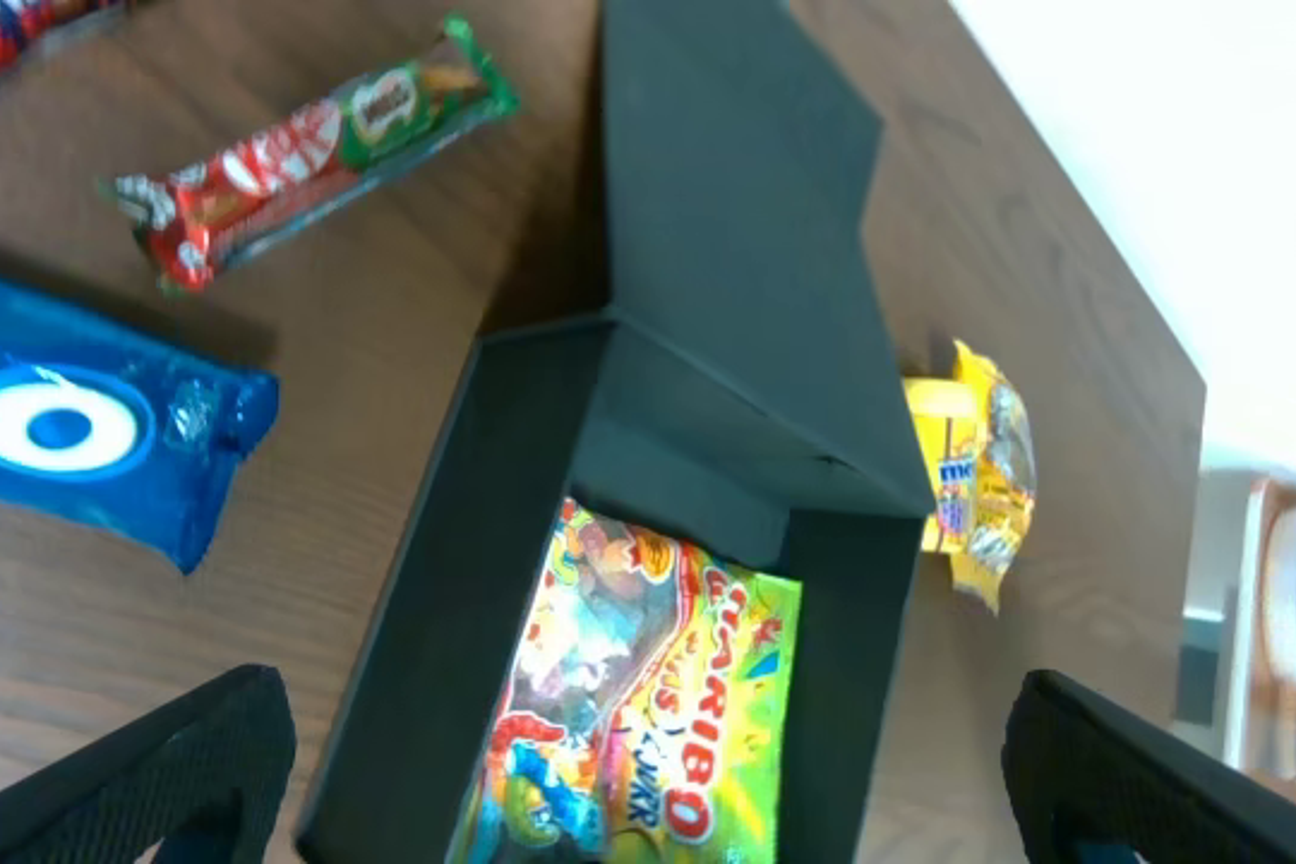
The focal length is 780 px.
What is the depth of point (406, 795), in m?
0.214
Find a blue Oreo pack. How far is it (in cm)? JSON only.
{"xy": [42, 409], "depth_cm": 17.5}
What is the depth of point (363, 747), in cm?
24.0
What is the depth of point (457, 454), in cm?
27.0
